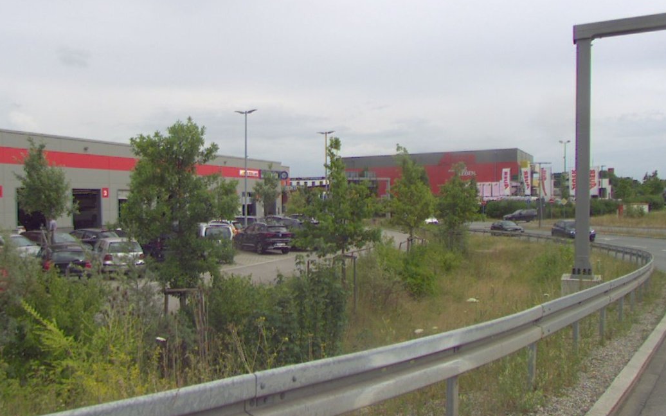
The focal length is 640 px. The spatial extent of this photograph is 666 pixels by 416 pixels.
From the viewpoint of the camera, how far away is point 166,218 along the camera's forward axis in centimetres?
1306

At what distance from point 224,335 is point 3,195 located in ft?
97.7

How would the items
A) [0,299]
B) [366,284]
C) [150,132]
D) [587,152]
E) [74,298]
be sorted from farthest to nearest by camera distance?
[366,284]
[587,152]
[150,132]
[74,298]
[0,299]

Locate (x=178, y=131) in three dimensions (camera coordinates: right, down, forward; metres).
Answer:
(-3.26, -1.55, 13.16)

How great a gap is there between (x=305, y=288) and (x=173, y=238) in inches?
159

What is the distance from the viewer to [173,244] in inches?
523

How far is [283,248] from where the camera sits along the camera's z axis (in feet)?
115

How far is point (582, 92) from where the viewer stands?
18.7 m

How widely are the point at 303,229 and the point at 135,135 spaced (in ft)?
34.3

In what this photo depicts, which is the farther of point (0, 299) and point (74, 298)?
point (74, 298)

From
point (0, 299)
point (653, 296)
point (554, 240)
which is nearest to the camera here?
point (0, 299)

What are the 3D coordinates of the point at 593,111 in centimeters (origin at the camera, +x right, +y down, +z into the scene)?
(691, -249, 1870)

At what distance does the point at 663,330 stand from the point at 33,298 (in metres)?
9.02

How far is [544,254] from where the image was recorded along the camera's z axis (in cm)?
4231

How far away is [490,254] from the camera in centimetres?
4865

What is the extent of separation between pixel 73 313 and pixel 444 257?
27714 millimetres

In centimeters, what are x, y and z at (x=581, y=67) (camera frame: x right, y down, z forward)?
(663, -367, 1879)

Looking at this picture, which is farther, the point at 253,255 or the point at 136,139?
the point at 253,255

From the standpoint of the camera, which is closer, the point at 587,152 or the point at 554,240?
the point at 587,152

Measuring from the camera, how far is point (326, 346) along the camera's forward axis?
18.4 metres

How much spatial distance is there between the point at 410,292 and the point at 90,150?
28394mm

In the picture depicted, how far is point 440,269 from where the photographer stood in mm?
33030

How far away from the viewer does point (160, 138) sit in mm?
12741
